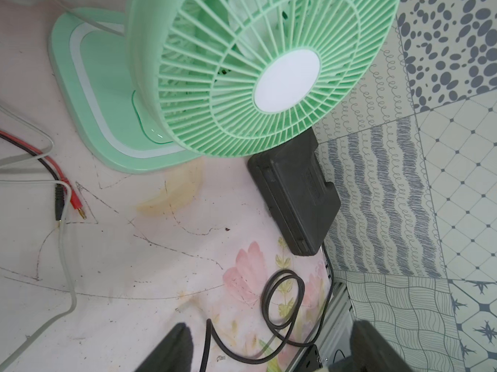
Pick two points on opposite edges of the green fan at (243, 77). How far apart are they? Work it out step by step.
True size: about 32.3 cm
Edge pixels: (56, 77), (360, 77)
Size in pixels = 360 - 56 = 304 px
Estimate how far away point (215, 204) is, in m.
0.421
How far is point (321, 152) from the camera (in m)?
0.665
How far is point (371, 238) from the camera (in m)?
0.649
